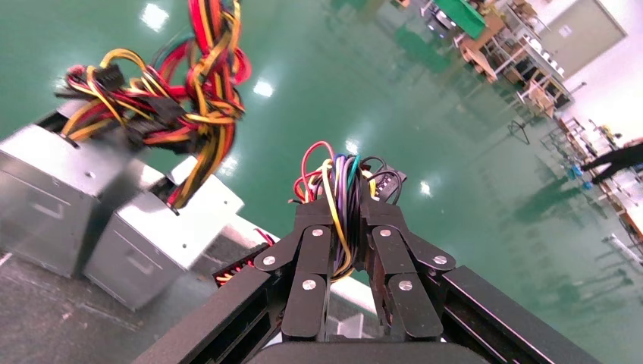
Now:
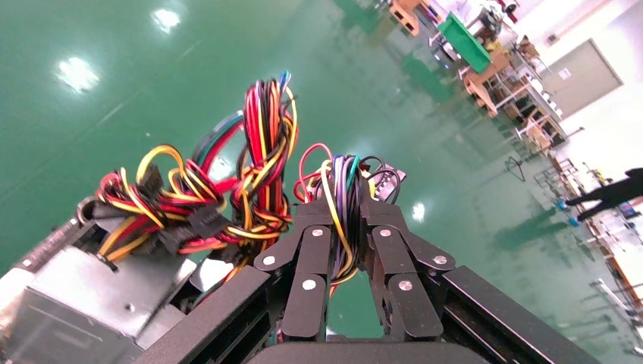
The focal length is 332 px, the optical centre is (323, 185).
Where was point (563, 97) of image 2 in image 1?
[564, 55]
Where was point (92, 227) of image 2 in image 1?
[56, 114]
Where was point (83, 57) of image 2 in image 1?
[74, 51]
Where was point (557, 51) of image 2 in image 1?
[555, 8]
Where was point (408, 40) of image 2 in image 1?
[399, 12]
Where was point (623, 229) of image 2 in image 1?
[634, 183]
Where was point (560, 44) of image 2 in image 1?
[557, 1]
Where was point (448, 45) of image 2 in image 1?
[441, 14]
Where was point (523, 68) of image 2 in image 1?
[521, 29]
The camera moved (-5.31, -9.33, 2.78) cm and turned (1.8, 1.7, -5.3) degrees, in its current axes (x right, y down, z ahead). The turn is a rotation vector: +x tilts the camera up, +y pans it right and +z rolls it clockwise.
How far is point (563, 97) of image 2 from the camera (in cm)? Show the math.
In image 1: (564, 55)
Lens distortion: small
Corrected for the turn = (564, 55) rotated by (-1.8, -1.7, 5.3) degrees = (557, 91)
Disparity in x = 557 - 563 = -6 px, too small to triangulate
Estimated depth ~ 532.3 cm
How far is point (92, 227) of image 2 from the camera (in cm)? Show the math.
In image 1: (56, 114)
Lens distortion: small
Corrected for the turn = (56, 114) rotated by (-1.8, -1.7, 5.3) degrees = (49, 98)
Disparity in y = 98 - 227 = -129 px
Pixels from centre = 98 - 185 = -87 px
Depth = (focal length * move down - pixels from centre * move ahead) / disparity = (332 * (-9.33) - (-87) * 2.78) / (-129) = (-3097.56 - (-241.86)) / (-129) = -2855.7 / (-129) = 22.1 cm
